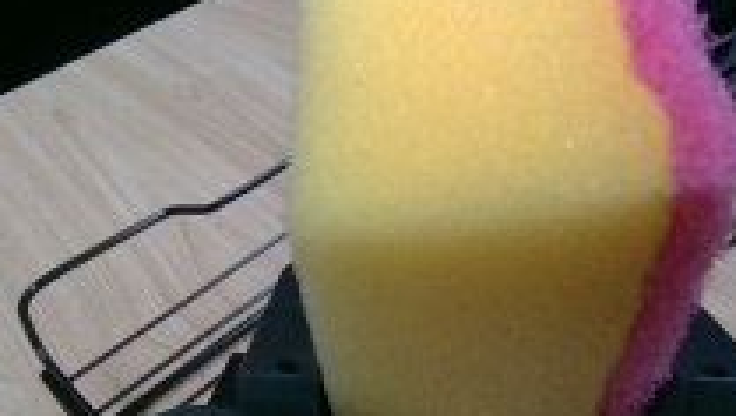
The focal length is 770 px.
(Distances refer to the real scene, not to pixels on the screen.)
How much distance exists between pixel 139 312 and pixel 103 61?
0.635 ft

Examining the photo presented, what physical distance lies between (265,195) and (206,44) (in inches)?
5.48

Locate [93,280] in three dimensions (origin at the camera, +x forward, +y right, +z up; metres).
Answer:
(0.323, -0.114, -0.031)

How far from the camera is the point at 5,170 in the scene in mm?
383

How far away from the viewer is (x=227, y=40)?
1.484 feet

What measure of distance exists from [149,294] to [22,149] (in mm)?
131

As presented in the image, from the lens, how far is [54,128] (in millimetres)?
404

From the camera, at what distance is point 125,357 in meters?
0.292

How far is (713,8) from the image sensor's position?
149.5cm

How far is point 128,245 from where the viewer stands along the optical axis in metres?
0.337

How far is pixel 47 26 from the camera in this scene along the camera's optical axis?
63.0 centimetres

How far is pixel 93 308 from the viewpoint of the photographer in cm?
31.1

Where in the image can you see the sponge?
(491,220)

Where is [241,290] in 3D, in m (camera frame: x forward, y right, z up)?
(0.312, -0.051, -0.034)

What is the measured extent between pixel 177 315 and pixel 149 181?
0.087 meters
